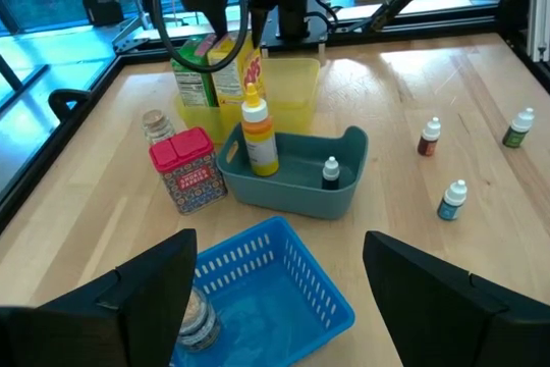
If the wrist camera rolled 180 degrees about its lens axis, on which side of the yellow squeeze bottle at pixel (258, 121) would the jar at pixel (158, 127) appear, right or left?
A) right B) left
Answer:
A
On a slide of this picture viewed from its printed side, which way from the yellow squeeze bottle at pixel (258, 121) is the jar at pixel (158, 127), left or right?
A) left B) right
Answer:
A
